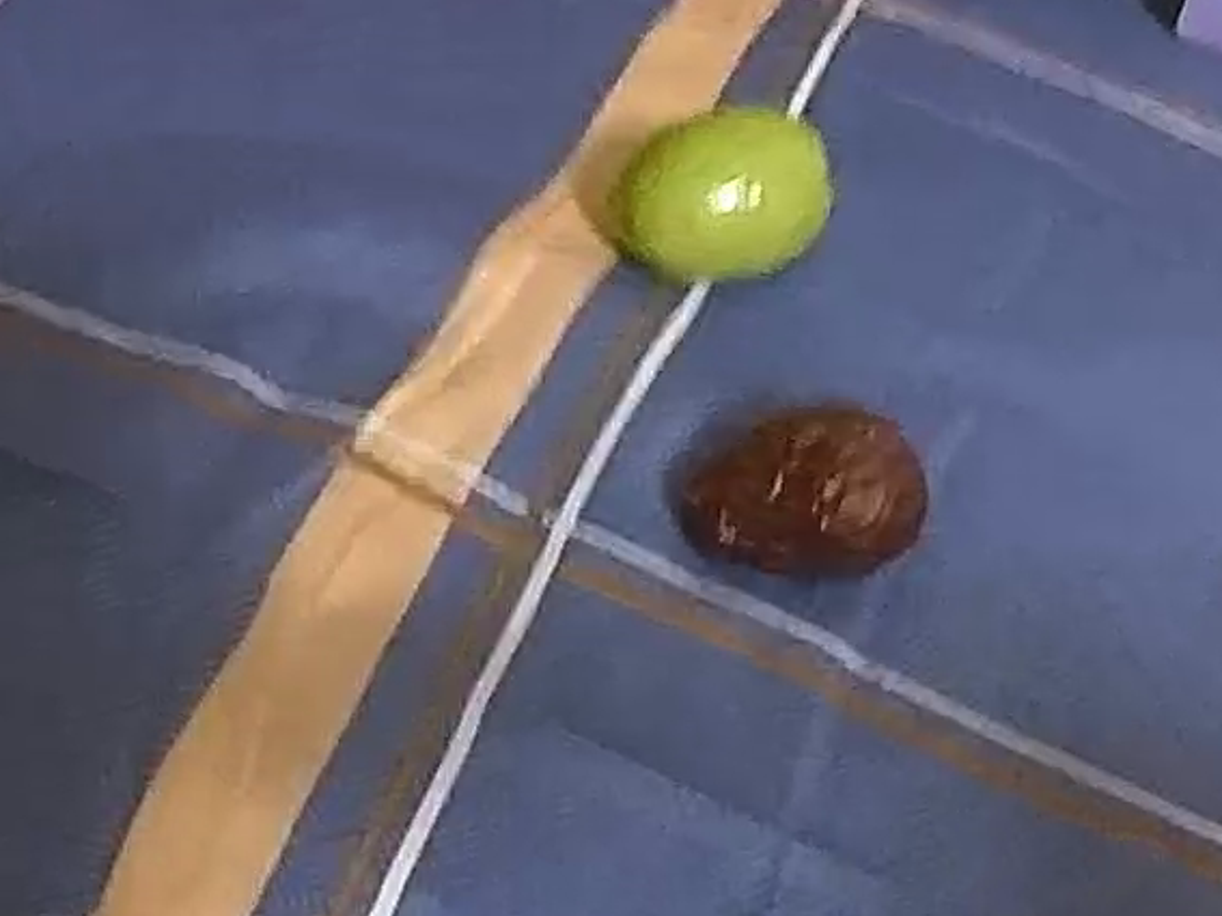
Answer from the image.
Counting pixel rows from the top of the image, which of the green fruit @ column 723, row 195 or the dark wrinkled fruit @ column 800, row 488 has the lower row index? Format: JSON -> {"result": "the green fruit"}
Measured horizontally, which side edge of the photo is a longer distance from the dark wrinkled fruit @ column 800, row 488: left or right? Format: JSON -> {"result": "left"}
